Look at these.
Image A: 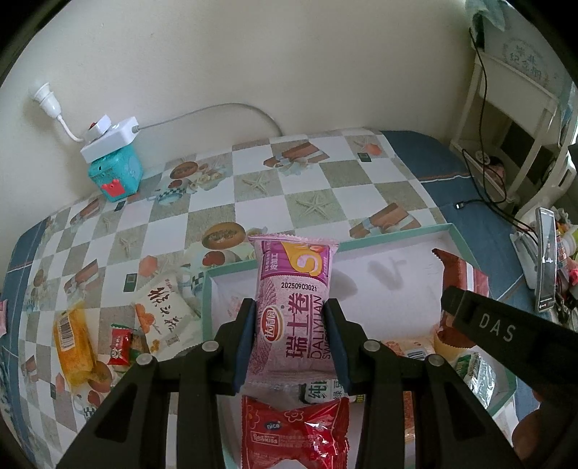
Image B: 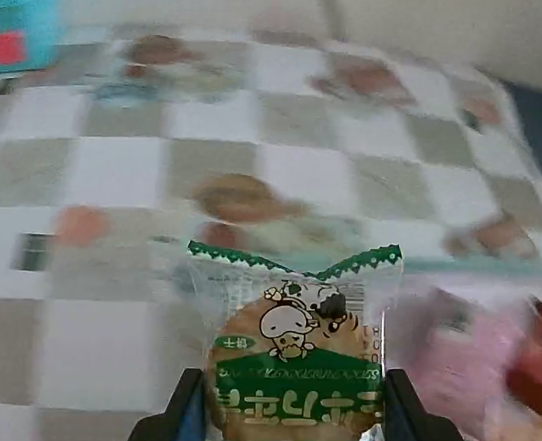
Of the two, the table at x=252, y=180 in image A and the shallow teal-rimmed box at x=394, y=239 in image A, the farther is the table.
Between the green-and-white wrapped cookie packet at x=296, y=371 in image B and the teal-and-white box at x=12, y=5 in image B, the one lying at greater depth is the teal-and-white box.
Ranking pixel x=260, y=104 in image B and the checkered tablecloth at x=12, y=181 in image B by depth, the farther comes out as pixel x=260, y=104 in image B.
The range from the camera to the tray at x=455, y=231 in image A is 9 inches.
